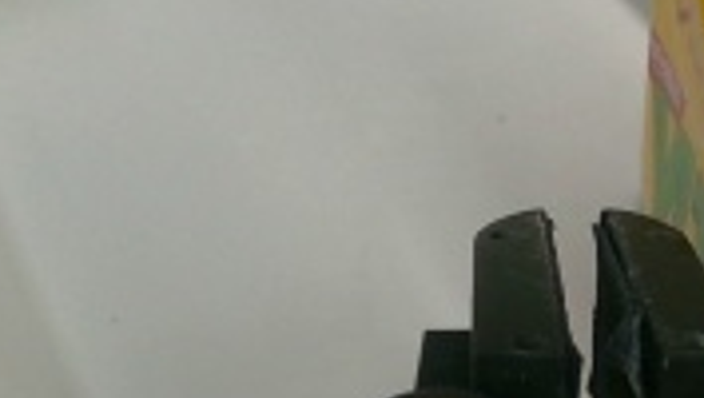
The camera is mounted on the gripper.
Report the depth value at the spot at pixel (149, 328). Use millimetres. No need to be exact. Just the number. 222
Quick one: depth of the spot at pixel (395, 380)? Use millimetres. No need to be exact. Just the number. 197
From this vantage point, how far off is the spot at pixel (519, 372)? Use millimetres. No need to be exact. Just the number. 75
